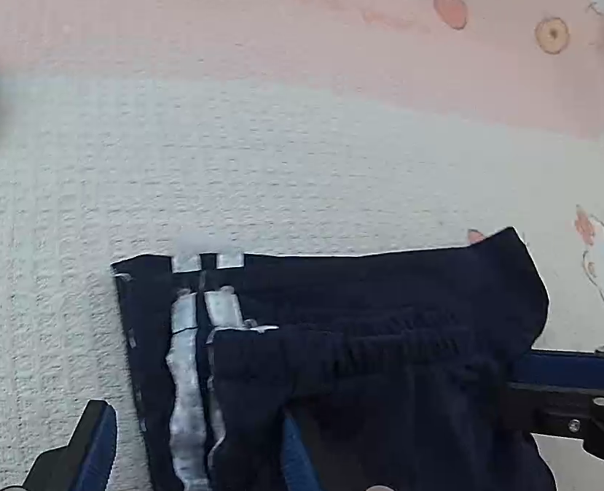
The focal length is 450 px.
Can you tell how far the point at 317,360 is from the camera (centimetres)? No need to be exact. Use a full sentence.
The point at 317,360 has a depth from the camera of 12 centimetres.
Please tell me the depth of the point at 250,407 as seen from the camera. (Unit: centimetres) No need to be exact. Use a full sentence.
From the lens, the point at 250,407 is about 11 centimetres away.
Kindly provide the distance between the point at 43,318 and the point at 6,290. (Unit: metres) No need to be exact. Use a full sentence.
The real-world distance between the point at 43,318 and the point at 6,290 is approximately 0.02 metres.
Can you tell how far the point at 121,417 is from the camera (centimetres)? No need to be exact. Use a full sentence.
The point at 121,417 has a depth from the camera of 14 centimetres.
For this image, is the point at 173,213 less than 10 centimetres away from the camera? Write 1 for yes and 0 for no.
0
